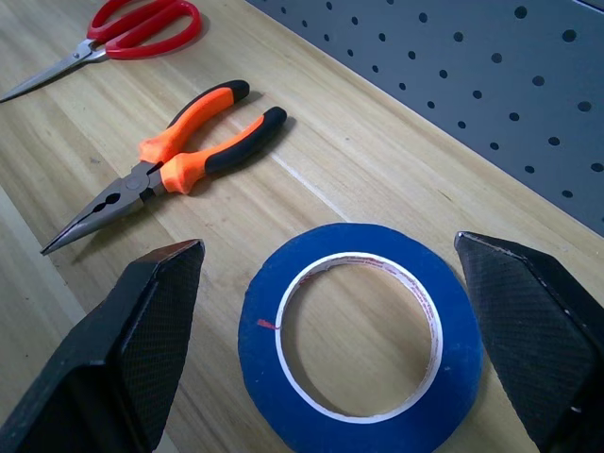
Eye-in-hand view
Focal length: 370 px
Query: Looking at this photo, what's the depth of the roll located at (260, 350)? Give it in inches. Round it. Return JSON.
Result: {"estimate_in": 7}
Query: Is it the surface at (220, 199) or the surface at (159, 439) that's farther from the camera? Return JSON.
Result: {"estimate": "surface at (220, 199)"}
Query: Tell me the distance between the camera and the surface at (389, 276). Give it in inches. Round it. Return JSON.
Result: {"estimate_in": 8}
